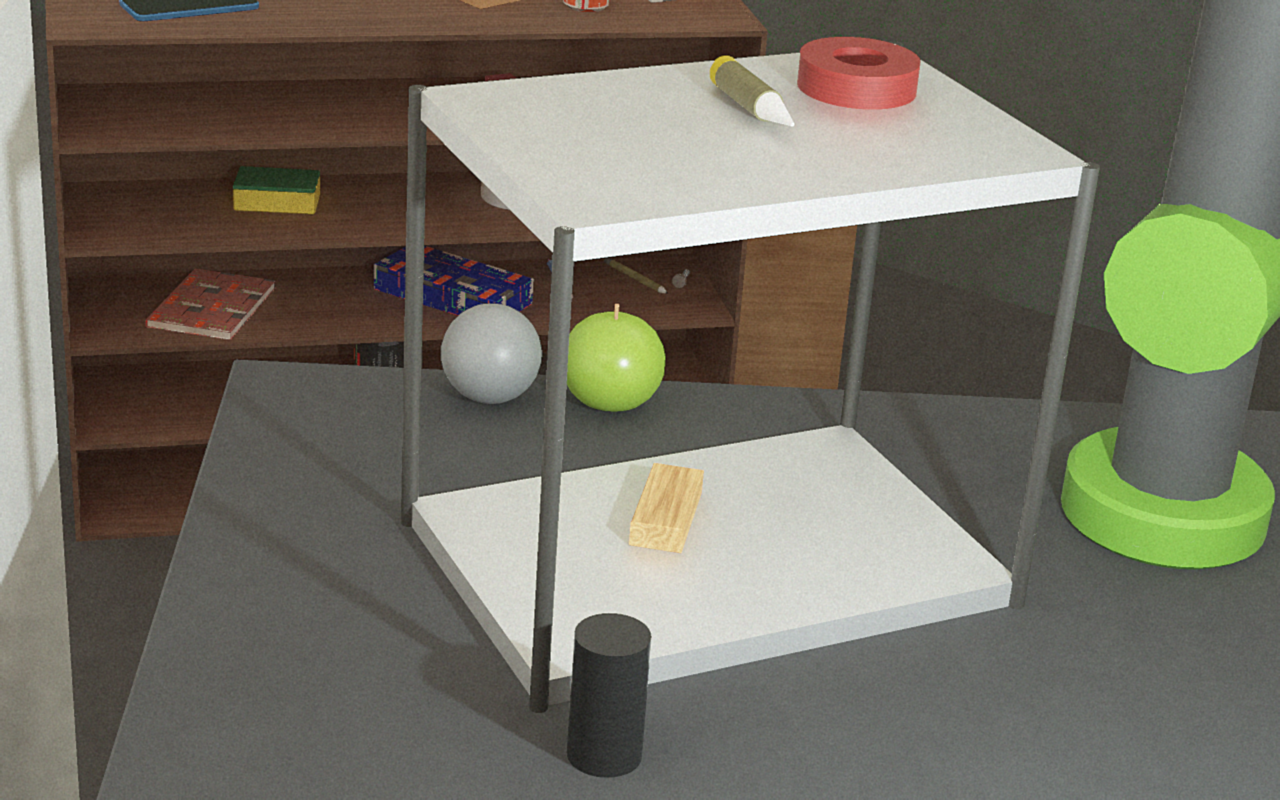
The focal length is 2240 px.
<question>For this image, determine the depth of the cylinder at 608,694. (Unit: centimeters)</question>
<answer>Approx. 112 centimetres.</answer>
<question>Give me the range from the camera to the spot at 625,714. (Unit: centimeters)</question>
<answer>Approx. 113 centimetres.</answer>
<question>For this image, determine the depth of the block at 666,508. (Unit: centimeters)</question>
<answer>Approx. 133 centimetres.</answer>
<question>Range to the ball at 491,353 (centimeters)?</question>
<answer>Approx. 146 centimetres.</answer>
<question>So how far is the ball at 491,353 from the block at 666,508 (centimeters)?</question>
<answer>Approx. 20 centimetres.</answer>
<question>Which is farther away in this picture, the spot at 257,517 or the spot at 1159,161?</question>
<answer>The spot at 1159,161.</answer>
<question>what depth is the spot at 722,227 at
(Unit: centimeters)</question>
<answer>Approx. 111 centimetres.</answer>
